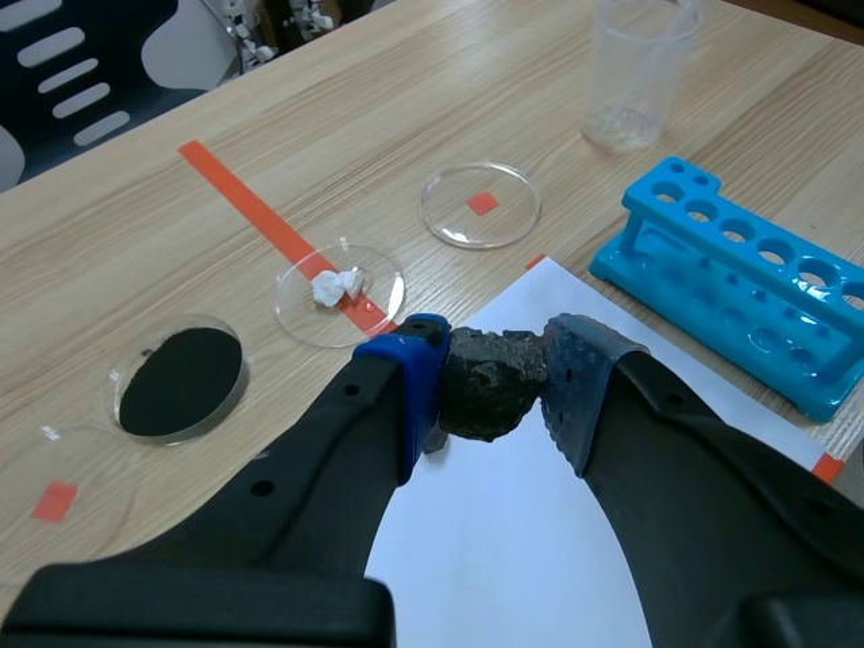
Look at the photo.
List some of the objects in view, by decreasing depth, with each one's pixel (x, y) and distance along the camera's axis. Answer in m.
black chair: [116, 31]; 0.879 m
clear glass dish: [478, 204]; 0.400 m
clear plastic cup: [641, 49]; 0.358 m
white chunk: [351, 281]; 0.350 m
white chunk: [328, 289]; 0.346 m
clear glass dish: [348, 324]; 0.344 m
clear glass dish: [128, 362]; 0.338 m
blue test tube rack: [770, 300]; 0.318 m
white paper sheet: [498, 544]; 0.264 m

